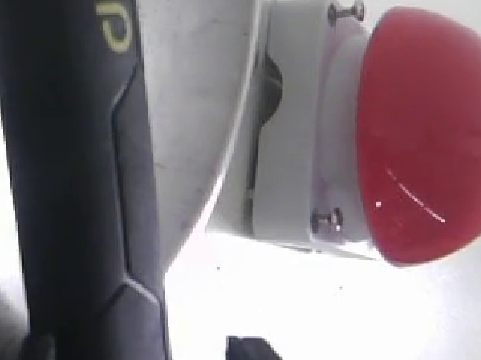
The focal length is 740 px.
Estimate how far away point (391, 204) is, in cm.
23.6
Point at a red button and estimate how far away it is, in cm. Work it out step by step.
Position in the image: (442, 116)
Edge pixels: (442, 17), (442, 255)
Span in the image = 255 - 17 = 238 px
Real span ≈ 8.0 cm
Distance = focal length · real span / span in the image = 740 · 8.0 / 238 = 24.9 cm
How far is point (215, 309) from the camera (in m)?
0.238
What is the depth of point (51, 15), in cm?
11.4
